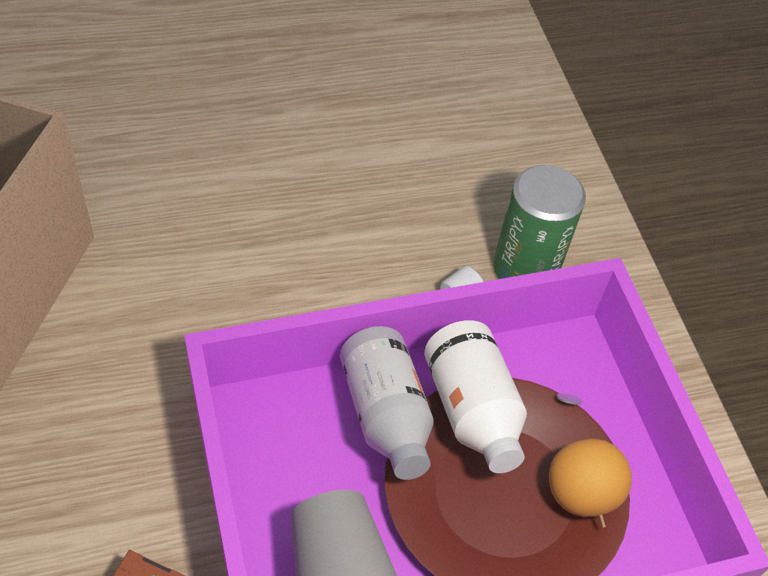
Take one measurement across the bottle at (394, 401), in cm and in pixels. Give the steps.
True size ≈ 5.7 cm
Endpoints: (357, 414), (423, 392)
Size in the image = √((423 − 357)² + (414 − 392)²) = 70 px
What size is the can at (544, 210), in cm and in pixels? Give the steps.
True size ≈ 10.5 cm
Endpoints: (527, 274), (556, 166)
Size in the image = √((556 − 527)² + (274 − 166)²) = 112 px
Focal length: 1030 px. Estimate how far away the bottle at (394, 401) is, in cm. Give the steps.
Depth = focal length × true size ÷ size in the image = 1030 × 5.7 ÷ 70 = 83.9 cm
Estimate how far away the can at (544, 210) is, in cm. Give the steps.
Depth = focal length × true size ÷ size in the image = 1030 × 10.5 ÷ 112 = 96.6 cm
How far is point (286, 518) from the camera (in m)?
0.852
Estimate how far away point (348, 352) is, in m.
0.891
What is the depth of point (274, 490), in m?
0.865
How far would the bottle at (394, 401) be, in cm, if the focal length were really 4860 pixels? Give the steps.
Depth = focal length × true size ÷ size in the image = 4860 × 5.7 ÷ 70 = 395.7 cm
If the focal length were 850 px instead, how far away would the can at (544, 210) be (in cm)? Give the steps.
Depth = focal length × true size ÷ size in the image = 850 × 10.5 ÷ 112 = 79.7 cm
